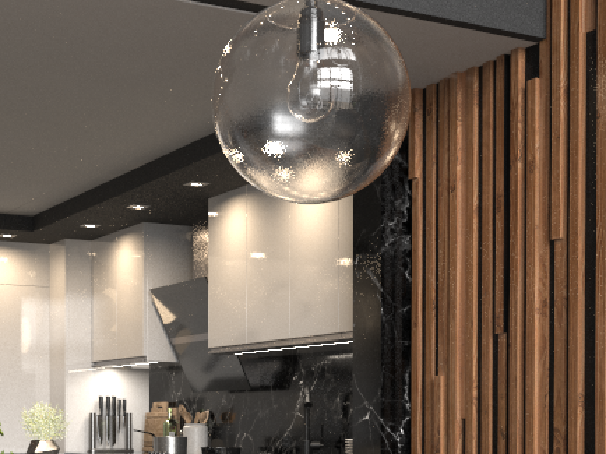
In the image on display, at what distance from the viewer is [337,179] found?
57.0 inches

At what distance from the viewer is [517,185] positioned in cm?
437

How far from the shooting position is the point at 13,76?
4.74 meters

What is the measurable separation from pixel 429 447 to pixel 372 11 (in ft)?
5.42

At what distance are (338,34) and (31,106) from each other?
12.9ft

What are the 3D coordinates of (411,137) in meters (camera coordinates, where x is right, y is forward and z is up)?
(0.42, 4.94, 0.34)

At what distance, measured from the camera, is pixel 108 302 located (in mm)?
7809

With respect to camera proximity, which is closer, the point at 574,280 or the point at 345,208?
the point at 574,280

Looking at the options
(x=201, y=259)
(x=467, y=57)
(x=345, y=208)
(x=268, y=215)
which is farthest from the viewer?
(x=201, y=259)

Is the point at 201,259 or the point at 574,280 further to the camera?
the point at 201,259

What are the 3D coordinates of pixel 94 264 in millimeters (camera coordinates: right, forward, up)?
(-1371, 8060, -250)

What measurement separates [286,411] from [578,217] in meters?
2.87

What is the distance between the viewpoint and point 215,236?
21.5 ft

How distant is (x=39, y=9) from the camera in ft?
13.1

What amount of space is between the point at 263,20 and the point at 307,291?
428 cm

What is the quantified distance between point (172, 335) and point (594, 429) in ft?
12.2

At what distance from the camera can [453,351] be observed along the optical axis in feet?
15.0

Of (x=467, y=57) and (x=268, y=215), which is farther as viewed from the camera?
(x=268, y=215)

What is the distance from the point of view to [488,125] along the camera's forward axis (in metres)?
4.57

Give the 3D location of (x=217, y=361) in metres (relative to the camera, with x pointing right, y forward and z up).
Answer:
(-0.49, 6.91, -0.76)

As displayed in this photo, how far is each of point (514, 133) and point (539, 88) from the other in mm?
171

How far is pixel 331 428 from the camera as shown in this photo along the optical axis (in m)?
6.20

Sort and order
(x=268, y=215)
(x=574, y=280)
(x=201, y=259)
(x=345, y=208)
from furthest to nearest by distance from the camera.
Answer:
(x=201, y=259) → (x=268, y=215) → (x=345, y=208) → (x=574, y=280)
